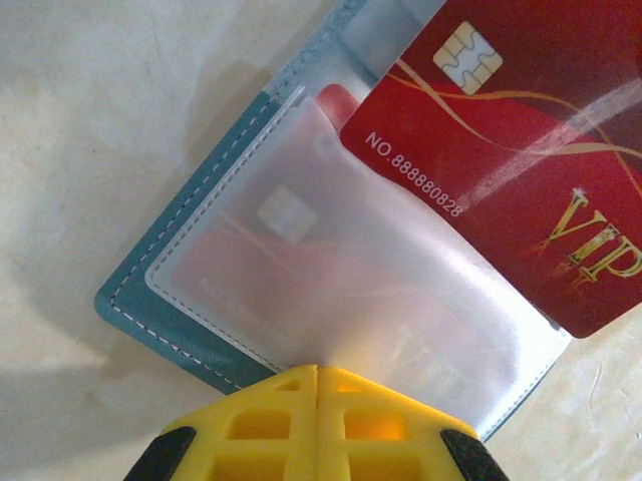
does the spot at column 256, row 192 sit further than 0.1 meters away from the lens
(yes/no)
no
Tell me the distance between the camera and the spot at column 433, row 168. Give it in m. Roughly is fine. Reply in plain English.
Roughly 0.08 meters from the viewpoint.
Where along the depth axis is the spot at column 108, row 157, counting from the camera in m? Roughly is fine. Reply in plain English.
Roughly 0.08 meters from the viewpoint.
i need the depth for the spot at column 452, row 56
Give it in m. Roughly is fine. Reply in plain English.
I'd estimate 0.08 meters.
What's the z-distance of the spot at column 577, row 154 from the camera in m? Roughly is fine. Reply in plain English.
Roughly 0.08 meters.
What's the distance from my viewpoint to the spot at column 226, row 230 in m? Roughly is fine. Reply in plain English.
0.09 meters from the camera.
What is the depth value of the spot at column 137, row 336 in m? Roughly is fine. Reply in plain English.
Roughly 0.09 meters from the viewpoint.
